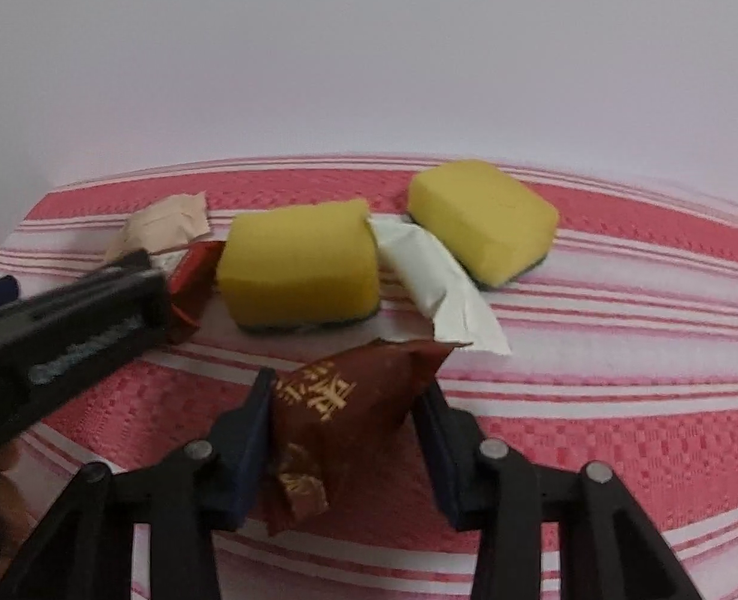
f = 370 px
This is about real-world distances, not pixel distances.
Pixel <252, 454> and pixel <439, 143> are 0.246 m apart.
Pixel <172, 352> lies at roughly 0.153 m from the camera.
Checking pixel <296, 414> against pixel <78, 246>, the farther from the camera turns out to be pixel <78, 246>.
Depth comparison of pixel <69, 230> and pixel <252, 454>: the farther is pixel <69, 230>.
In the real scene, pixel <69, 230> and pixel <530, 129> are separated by 0.385 m, point to point.
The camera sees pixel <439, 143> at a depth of 0.254 m.
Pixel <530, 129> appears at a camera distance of 0.233 m.
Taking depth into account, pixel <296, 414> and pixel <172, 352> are 0.097 m apart.
